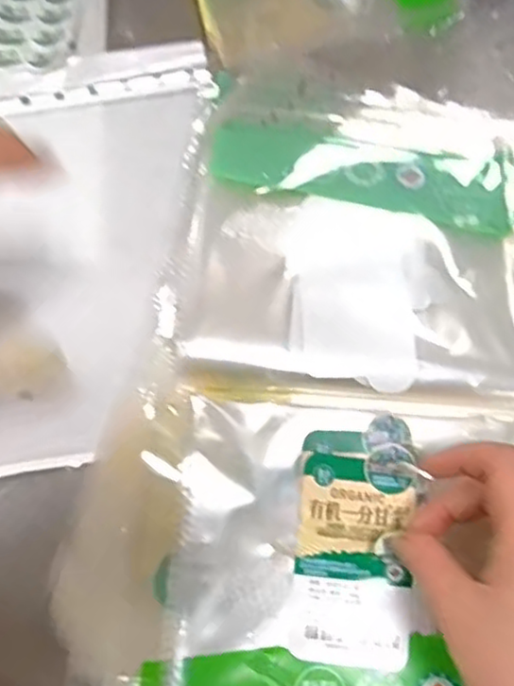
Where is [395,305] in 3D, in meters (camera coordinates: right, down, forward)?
(0.076, -0.020, 0.389)

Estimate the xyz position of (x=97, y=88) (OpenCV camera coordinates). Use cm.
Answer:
(-9.9, -15.9, 45.3)

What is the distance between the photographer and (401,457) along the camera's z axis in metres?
0.37

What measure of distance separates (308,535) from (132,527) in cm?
9.0

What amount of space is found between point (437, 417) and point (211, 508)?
0.13 metres

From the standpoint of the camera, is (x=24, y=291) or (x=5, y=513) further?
(x=24, y=291)

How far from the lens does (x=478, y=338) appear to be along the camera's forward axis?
0.39 meters

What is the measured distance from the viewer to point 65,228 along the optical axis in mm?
420

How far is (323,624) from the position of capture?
1.129 ft

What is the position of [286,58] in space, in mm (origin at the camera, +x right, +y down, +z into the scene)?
(20, -188, 481)

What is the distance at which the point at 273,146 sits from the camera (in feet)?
1.42

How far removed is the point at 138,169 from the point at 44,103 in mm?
72

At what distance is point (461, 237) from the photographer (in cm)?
41.7

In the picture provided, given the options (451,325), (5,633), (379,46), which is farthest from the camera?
(379,46)

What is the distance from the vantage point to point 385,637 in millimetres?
343

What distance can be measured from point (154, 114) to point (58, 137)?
6.1 cm

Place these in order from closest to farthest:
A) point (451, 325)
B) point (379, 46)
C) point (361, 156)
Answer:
1. point (451, 325)
2. point (361, 156)
3. point (379, 46)

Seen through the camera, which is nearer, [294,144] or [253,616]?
[253,616]

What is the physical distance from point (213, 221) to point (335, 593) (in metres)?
0.21

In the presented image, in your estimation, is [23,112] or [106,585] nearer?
[106,585]

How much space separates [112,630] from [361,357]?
18.6cm

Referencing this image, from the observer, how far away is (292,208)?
0.41 meters

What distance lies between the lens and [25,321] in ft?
1.34
